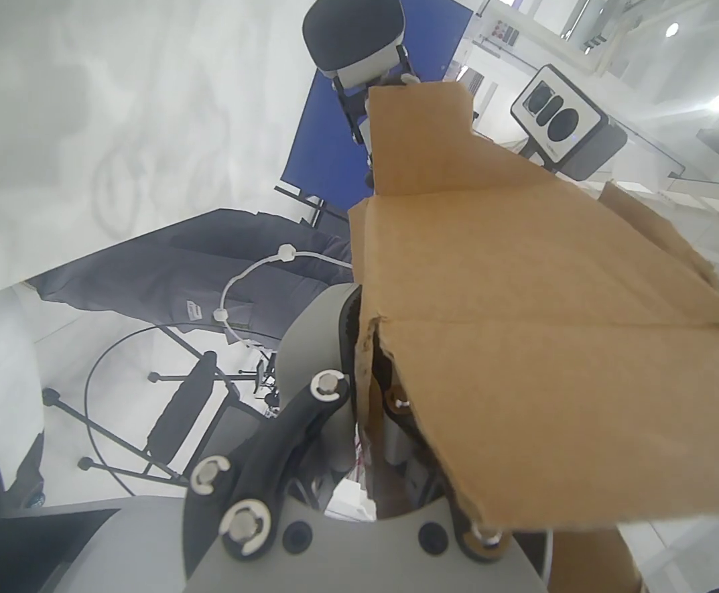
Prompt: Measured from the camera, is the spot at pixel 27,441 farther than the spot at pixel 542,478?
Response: Yes

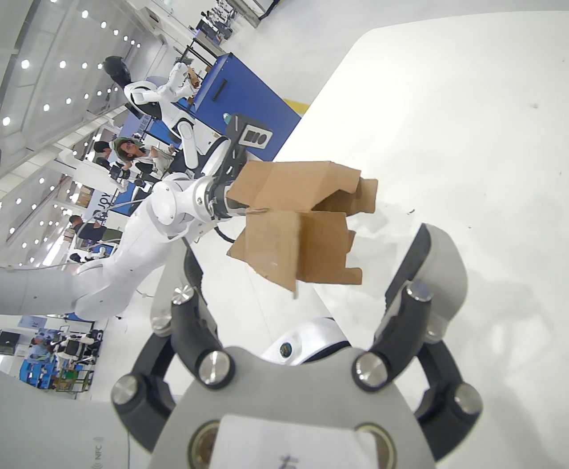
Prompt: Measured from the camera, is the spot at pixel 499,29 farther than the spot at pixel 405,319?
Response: Yes

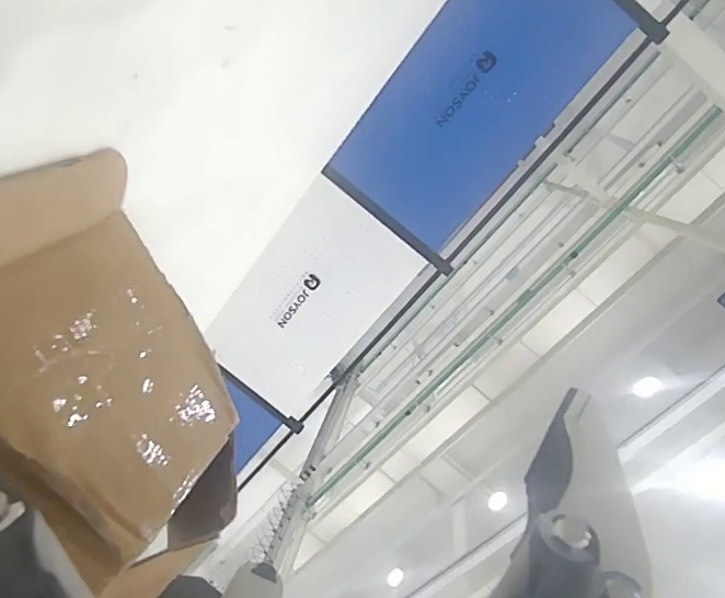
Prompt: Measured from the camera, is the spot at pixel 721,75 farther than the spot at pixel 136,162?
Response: Yes

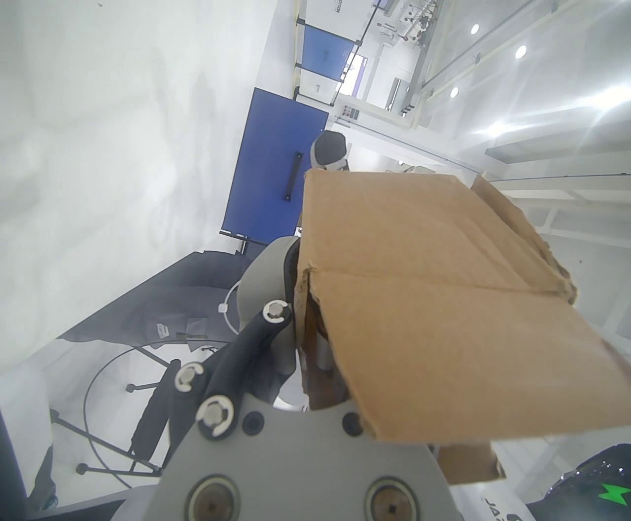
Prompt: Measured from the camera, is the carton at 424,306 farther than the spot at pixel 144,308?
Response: No

